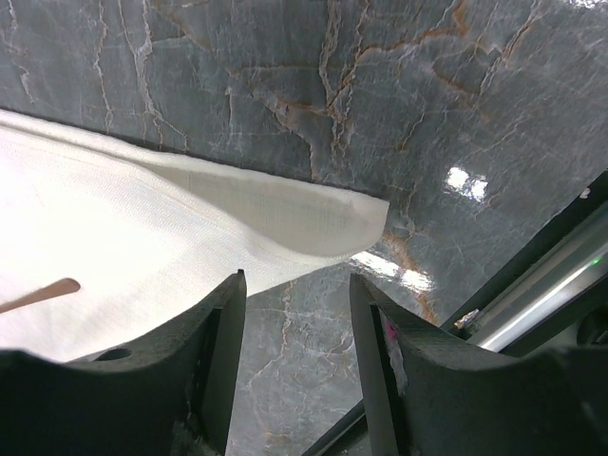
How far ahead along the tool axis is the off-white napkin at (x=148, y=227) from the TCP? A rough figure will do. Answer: about 5 cm
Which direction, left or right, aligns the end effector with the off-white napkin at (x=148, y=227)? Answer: left
